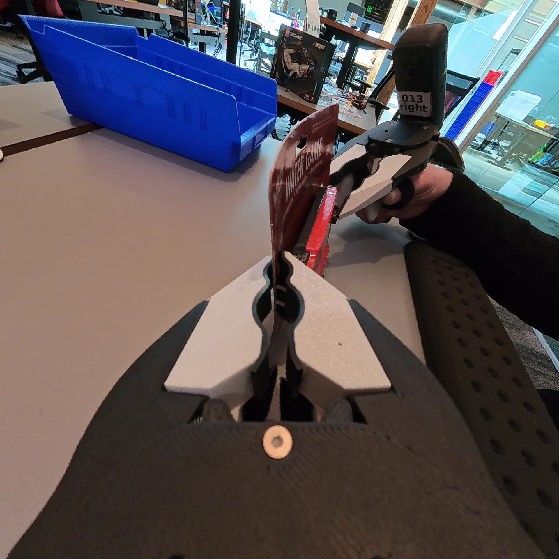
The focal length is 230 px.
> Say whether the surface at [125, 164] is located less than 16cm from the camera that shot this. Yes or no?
No.
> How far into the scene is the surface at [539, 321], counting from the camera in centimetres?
31.9cm.
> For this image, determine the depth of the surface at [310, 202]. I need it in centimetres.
19.7cm.
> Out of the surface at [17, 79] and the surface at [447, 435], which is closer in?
The surface at [447, 435].
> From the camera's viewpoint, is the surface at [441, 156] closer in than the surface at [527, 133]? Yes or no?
Yes.
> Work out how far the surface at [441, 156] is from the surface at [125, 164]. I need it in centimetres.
54.0cm.
